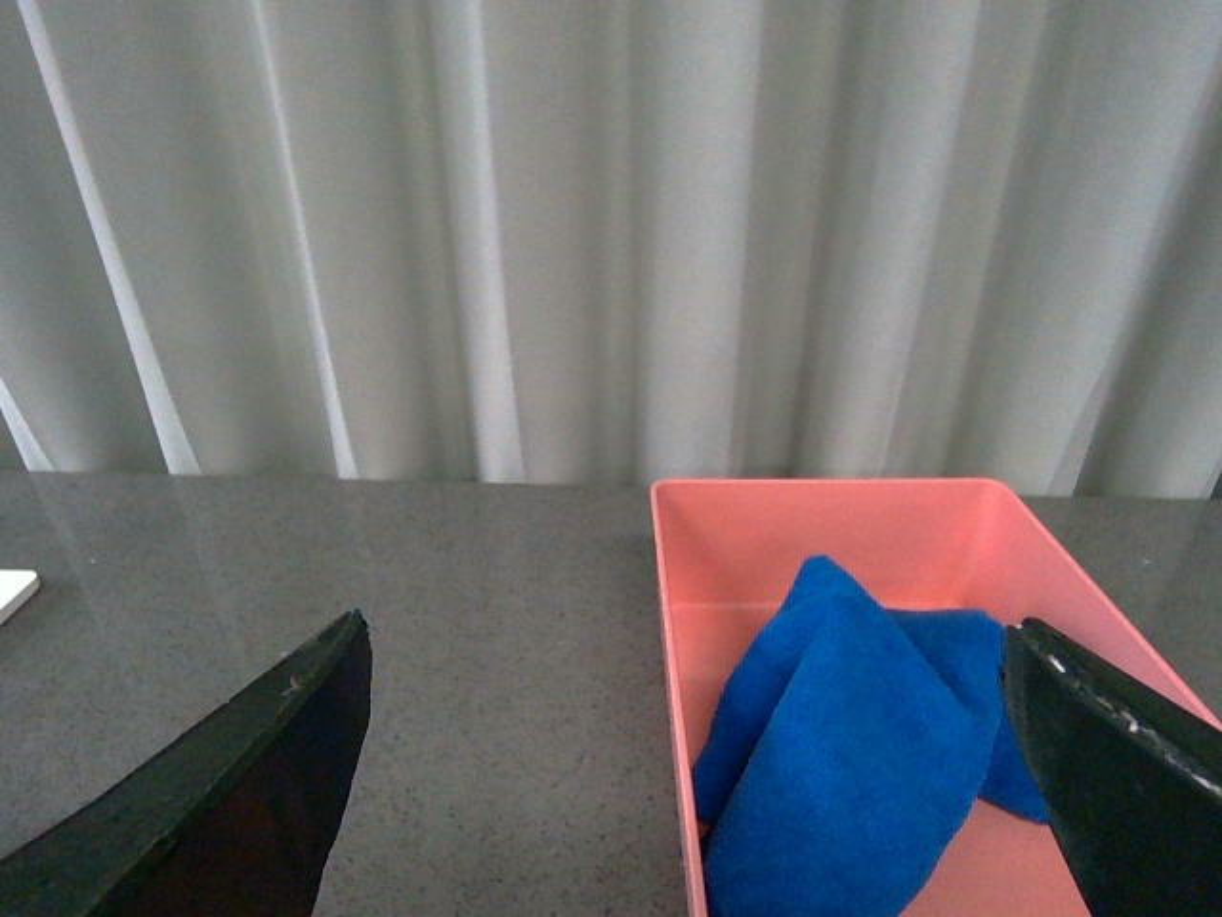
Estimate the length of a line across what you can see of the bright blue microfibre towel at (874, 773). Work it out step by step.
Physical size ≈ 12.9 cm
Edges: (715, 717), (969, 807)
Apparent size = √((969 - 715)² + (807 - 717)²) = 269 px
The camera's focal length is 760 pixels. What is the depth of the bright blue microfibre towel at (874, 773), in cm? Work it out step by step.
Depth = focal length · physical size / apparent size = 760 · 12.9 / 269 = 36.4 cm
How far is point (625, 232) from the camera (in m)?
0.631
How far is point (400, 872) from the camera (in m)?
0.383
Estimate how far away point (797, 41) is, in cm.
53.6
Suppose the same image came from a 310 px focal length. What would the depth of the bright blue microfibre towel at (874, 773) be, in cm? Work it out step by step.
Depth = focal length · physical size / apparent size = 310 · 12.9 / 269 = 14.9 cm
